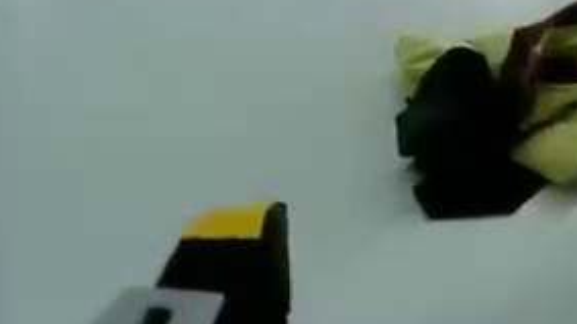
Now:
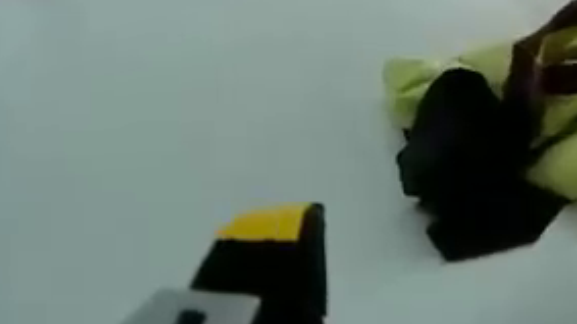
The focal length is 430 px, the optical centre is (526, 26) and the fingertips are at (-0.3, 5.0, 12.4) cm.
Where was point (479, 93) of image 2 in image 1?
[478, 73]
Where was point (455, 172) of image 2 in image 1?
[449, 141]
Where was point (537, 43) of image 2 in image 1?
[537, 34]
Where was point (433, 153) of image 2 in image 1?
[430, 122]
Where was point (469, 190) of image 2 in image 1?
[459, 160]
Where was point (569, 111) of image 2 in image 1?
[560, 99]
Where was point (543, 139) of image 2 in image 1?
[532, 122]
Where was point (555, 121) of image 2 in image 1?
[545, 107]
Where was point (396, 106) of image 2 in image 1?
[402, 78]
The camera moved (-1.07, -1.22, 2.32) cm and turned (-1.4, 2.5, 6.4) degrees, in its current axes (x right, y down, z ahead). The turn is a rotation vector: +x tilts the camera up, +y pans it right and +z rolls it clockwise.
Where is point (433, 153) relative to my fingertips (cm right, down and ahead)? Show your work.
In image 1: (430, 122)
Lens distortion: too large to triangulate
Estimated depth ≈ 21.4 cm
Right of the camera ≈ -4.9 cm
Down from the camera ≈ 6.7 cm
From the fingertips = (right, down, depth) - fingertips = (-4.9, 6.7, 21.4) - (-0.3, 5.0, 12.4) = (-4.6, 1.7, 9.0) cm
Between the fingers? no
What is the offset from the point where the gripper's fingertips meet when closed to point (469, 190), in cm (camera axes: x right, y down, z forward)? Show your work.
In image 1: (459, 160)
Lens distortion: too large to triangulate
Estimated depth ≈ 22.9 cm
Right of the camera ≈ -3.2 cm
Down from the camera ≈ 9.3 cm
From the fingertips = (right, down, depth) - fingertips = (-3.2, 9.3, 22.9) - (-0.3, 5.0, 12.4) = (-2.9, 4.3, 10.5) cm
Between the fingers? no
